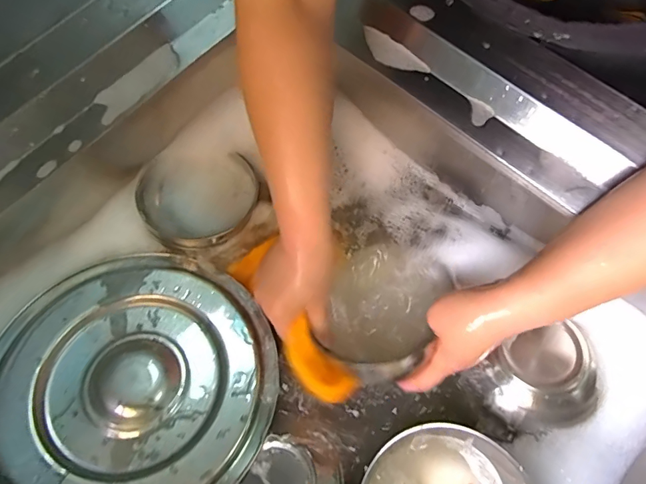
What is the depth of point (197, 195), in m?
0.427
